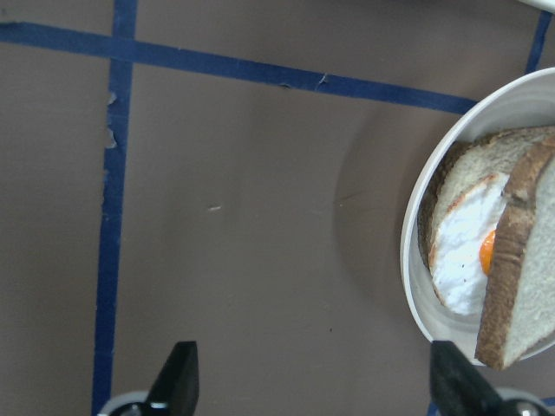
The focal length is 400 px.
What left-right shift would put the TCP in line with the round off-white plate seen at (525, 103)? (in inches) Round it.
The side-to-side move that centers the gripper on the round off-white plate seen at (525, 103) is 5 inches to the right.
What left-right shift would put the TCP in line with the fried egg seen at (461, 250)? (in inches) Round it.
The side-to-side move that centers the gripper on the fried egg seen at (461, 250) is 4 inches to the right.
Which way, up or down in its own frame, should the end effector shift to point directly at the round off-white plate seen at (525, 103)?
For pointing at the round off-white plate seen at (525, 103), the required vertical shift in the gripper's frame is up.
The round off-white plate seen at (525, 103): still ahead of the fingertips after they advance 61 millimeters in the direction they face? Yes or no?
yes
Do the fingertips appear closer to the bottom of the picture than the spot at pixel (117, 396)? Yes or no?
No.
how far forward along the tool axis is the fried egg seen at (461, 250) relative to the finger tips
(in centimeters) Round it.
The remaining forward travel before the fingers are even with the fried egg seen at (461, 250) is 9 centimeters.
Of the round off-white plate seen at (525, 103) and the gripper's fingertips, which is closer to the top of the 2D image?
The round off-white plate seen at (525, 103) is closer to the top edge than the gripper's fingertips.
